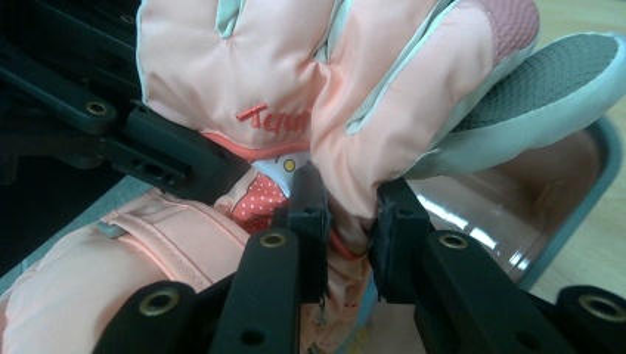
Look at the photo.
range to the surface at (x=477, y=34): 7 cm
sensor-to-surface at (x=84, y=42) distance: 12 cm
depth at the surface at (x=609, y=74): 7 cm
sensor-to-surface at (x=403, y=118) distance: 7 cm
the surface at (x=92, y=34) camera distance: 12 cm
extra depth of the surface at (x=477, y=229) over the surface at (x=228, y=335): 18 cm
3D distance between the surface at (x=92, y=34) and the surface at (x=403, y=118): 12 cm
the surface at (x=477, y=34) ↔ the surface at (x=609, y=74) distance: 3 cm
